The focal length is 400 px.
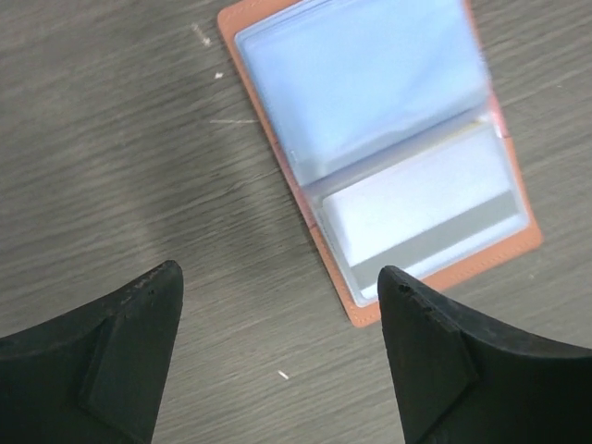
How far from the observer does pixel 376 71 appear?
0.173m

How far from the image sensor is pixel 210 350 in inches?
7.77

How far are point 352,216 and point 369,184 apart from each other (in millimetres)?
16

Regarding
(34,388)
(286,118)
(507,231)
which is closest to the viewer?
(34,388)

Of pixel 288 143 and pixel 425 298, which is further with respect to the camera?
pixel 288 143

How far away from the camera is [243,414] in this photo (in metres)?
0.207

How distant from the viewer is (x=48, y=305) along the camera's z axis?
182mm

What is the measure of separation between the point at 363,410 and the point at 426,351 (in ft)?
0.451

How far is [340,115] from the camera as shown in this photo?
0.571ft

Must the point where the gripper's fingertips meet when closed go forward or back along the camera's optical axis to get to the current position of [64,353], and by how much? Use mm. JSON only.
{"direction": "back", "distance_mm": 80}

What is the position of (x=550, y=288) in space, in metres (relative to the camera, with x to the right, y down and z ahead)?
(0.137, 0.036, 0.217)

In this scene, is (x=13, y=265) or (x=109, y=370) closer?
(x=109, y=370)

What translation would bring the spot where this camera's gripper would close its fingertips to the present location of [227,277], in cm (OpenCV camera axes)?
(-2.7, 0.8, 4.2)

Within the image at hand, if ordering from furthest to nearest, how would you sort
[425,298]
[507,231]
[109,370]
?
[507,231]
[425,298]
[109,370]

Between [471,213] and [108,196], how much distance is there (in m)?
0.168

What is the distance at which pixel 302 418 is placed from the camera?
0.697 feet

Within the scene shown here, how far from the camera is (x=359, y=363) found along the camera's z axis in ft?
0.690

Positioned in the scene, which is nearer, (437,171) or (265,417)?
(437,171)

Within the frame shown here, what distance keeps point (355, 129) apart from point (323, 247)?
0.057 m

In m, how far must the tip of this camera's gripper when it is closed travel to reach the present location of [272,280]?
0.046

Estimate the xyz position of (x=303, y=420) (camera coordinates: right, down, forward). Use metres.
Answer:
(0.004, 0.106, 0.213)

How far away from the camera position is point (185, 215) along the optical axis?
0.598 ft

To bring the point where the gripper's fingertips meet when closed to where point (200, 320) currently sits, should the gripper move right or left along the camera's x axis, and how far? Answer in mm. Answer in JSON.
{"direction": "left", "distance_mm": 40}

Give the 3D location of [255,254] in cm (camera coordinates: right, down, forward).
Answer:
(-1.9, 1.6, 19.1)

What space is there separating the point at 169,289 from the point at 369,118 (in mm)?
110

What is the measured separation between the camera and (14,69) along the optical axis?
16.0 centimetres

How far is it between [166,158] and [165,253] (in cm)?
4.4
